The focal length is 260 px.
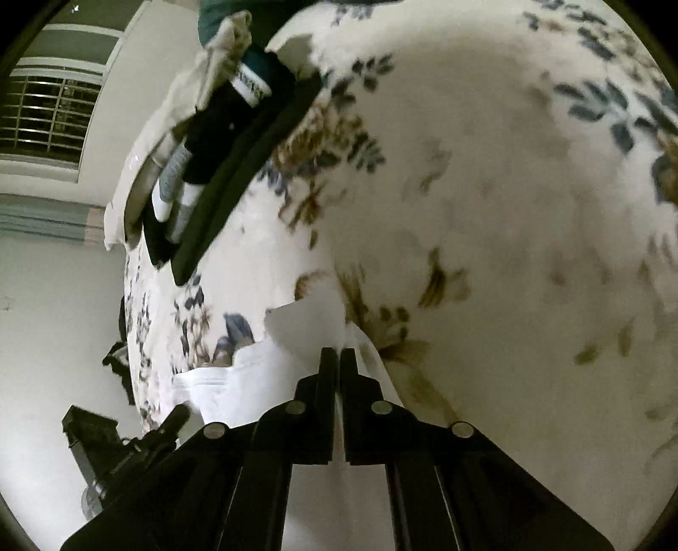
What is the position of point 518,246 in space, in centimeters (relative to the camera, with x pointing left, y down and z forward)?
(-9.2, -2.0, 10.8)

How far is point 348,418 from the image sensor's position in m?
0.08

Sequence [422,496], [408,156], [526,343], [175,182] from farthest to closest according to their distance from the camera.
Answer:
1. [175,182]
2. [408,156]
3. [526,343]
4. [422,496]

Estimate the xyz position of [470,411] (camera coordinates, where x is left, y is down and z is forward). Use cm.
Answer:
(-7.2, 6.8, 11.5)

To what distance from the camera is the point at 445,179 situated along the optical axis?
135 millimetres

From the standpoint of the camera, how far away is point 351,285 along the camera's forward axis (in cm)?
17.3

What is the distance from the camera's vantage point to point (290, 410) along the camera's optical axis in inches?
3.00

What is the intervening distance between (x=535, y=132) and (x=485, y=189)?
0.179 ft

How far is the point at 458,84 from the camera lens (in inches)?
4.99

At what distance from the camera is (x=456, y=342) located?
0.412ft

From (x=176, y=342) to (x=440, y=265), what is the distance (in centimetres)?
43.8

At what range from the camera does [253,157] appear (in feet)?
0.84

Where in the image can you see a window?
[46, 114]

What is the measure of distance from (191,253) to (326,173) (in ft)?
0.79

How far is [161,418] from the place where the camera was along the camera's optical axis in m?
0.48

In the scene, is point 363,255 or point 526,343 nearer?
point 526,343

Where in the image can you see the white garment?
(237, 382)

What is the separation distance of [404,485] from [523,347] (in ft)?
0.31

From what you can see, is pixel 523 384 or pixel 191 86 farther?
pixel 191 86
